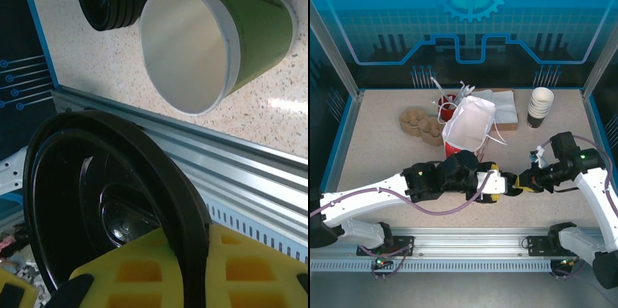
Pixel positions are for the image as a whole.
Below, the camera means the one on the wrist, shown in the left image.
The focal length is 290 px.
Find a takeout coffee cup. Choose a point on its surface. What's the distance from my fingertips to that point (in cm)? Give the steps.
Where the fingertips would meet: pixel (193, 241), depth ≈ 9.3 cm
Takeout coffee cup: pixel (255, 27), depth ≈ 19.0 cm
Forward = object depth - fingertip depth = 19.0 - 9.3 = 9.7 cm
Right of the fingertips ≈ 4.2 cm
Down from the fingertips ≈ -10.5 cm
Straight-line distance = sqrt(forward^2 + right^2 + down^2) = sqrt(9.7^2 + 4.2^2 + (-10.5)^2) = 14.9 cm
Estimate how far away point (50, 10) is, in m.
0.595
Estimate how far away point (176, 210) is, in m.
0.074
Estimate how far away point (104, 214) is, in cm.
12.2
